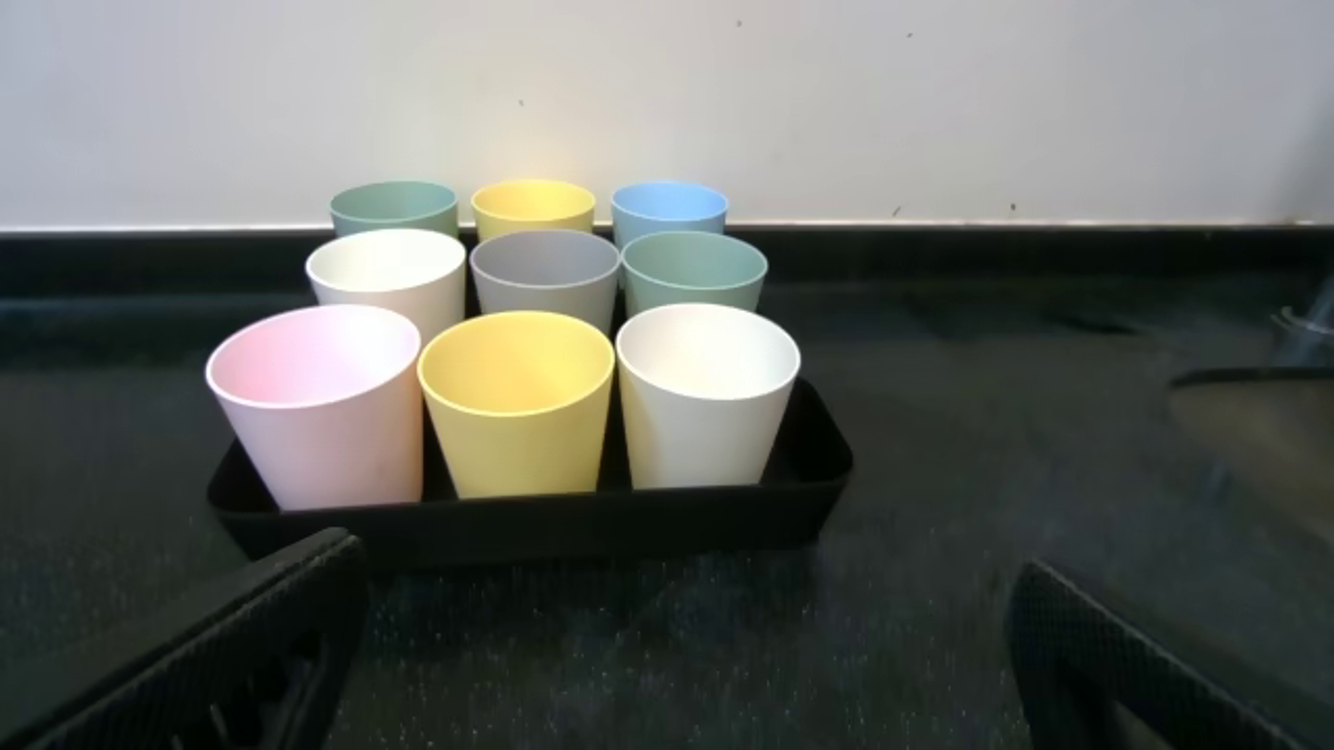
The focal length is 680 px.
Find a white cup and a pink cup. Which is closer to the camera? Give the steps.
White cup: at (711, 361), depth ~ 30.9 cm
Pink cup: at (313, 378), depth ~ 28.0 cm
Compare the depths: 28.0 < 30.9
Closer to the camera: pink cup
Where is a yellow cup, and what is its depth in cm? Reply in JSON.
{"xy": [515, 367], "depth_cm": 29.4}
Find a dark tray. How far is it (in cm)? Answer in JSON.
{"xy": [613, 521], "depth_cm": 27.2}
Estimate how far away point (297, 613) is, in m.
0.09
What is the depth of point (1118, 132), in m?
0.51
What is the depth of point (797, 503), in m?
0.28
